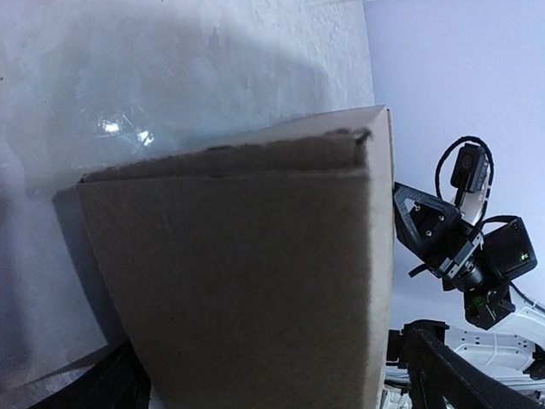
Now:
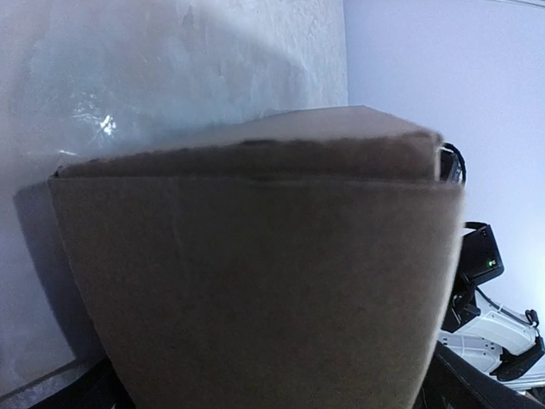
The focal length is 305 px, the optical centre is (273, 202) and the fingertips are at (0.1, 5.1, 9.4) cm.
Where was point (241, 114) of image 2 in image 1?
[268, 123]
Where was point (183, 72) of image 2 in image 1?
[212, 89]
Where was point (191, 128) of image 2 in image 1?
[220, 139]
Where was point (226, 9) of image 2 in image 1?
[248, 26]
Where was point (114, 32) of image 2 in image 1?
[147, 57]
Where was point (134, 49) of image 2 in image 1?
[167, 71]
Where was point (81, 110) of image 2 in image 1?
[123, 127]
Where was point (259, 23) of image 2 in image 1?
[281, 36]
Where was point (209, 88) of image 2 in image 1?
[238, 101]
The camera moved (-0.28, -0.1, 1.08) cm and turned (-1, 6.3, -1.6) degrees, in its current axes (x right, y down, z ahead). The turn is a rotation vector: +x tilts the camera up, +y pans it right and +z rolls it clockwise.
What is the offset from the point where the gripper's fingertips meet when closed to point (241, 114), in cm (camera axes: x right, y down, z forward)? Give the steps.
Match in image 1: (268, 123)
Lens distortion: small
With the camera's turn undone = (268, 123) rotated by (1, -6.3, 1.6) degrees = (236, 116)
Parallax in x = 236 - 241 = -5 px, too small to triangulate
Depth by eye: about 17.0 cm
Right of the camera: about -1.9 cm
Down from the camera: about -5.1 cm
Offset = (right, down, depth) - fingertips = (-1.9, -5.1, 17.0) - (0.1, 5.1, 9.4) = (-2.0, -10.2, 7.6) cm
Between the fingers? no
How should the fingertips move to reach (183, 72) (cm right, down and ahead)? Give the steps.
Match in image 1: (212, 89)
Lens distortion: too large to triangulate
Depth by eye: about 11.8 cm
Right of the camera: about -3.8 cm
Down from the camera: about -5.5 cm
Offset = (right, down, depth) - fingertips = (-3.8, -5.5, 11.8) - (0.1, 5.1, 9.4) = (-3.9, -10.6, 2.4) cm
Between the fingers? no
